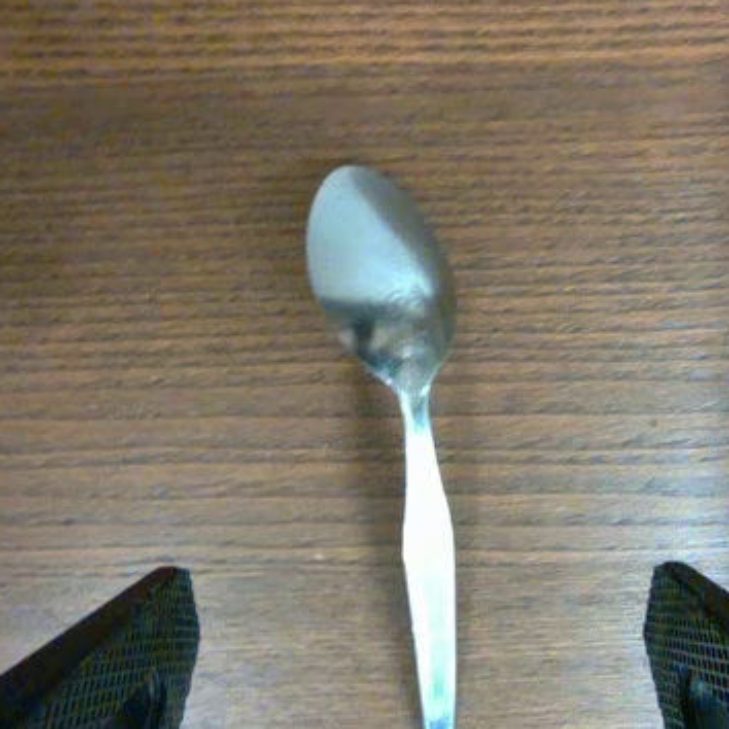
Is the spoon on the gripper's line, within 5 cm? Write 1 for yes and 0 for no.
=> 1
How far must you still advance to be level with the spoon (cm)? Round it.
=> 5 cm
